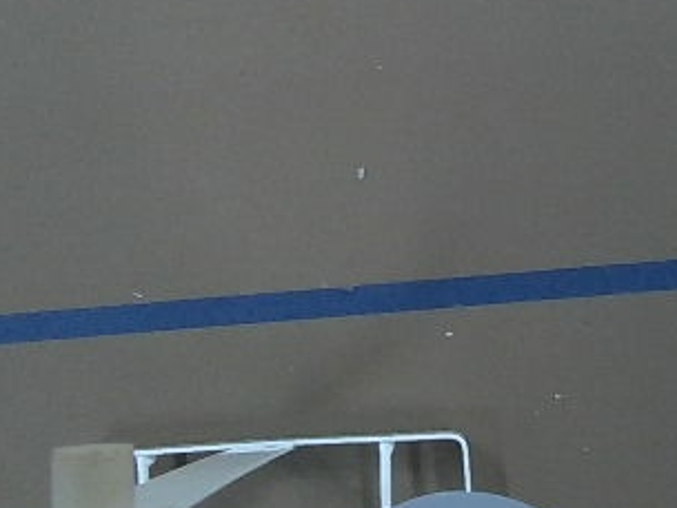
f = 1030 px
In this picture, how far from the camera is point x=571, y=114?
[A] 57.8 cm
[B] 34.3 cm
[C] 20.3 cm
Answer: B
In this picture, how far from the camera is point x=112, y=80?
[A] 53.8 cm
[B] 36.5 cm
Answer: B
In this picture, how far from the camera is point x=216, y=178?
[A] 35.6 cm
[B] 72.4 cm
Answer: A
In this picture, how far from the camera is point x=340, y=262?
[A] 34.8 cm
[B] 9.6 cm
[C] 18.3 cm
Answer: A
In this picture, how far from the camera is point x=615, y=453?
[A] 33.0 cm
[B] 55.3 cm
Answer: A
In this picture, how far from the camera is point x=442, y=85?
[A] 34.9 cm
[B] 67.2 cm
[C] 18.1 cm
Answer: A
